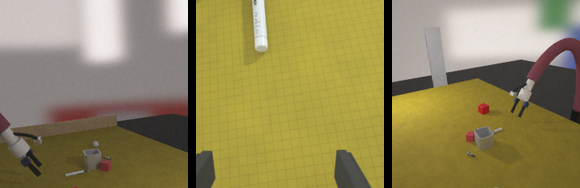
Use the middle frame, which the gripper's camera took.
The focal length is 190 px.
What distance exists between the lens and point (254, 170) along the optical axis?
17.9 centimetres

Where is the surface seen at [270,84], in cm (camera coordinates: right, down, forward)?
(-2.1, -1.0, 20.2)

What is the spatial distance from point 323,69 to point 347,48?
37 millimetres

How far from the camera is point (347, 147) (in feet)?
0.58

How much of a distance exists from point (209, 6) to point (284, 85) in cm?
14.4

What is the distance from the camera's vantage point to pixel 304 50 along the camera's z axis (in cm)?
21.0

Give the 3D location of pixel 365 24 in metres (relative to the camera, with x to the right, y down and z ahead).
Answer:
(0.086, -0.079, 0.214)

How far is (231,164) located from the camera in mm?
182

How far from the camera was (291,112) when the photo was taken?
0.629 ft

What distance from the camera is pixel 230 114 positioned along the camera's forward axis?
19.6cm

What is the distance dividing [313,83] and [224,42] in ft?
0.38

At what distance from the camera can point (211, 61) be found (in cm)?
21.6

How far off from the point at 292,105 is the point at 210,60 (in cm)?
10.8

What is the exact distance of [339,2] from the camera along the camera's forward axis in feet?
0.74

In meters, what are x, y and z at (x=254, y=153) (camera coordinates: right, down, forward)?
(-0.035, 0.058, 0.183)

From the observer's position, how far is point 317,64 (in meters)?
0.20

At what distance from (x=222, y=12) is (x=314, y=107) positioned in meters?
0.17
